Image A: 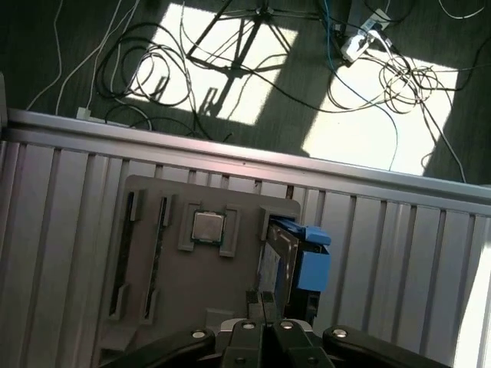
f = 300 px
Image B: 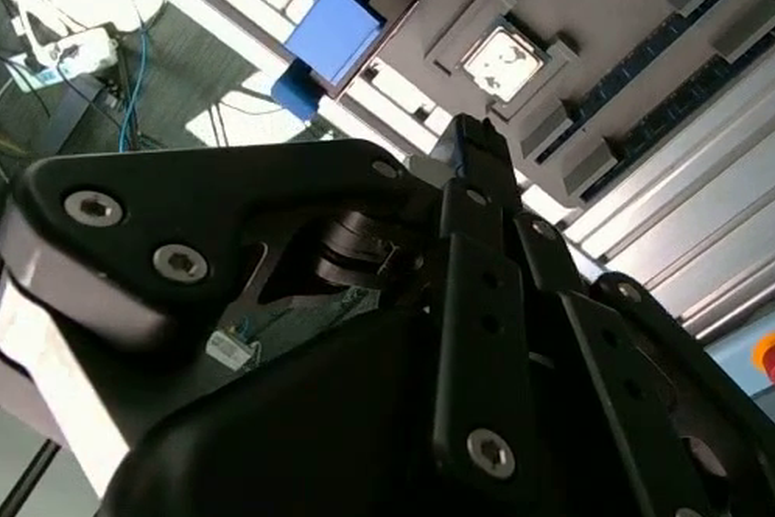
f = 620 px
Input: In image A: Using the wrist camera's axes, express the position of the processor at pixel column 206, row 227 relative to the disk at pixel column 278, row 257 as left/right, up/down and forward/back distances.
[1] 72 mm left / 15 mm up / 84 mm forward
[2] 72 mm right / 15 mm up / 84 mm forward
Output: 1
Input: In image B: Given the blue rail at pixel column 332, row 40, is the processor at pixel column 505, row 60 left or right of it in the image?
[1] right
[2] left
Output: 1
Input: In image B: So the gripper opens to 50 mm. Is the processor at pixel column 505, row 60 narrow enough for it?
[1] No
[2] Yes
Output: 2
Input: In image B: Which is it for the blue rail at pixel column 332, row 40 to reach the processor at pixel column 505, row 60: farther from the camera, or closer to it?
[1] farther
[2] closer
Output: 1
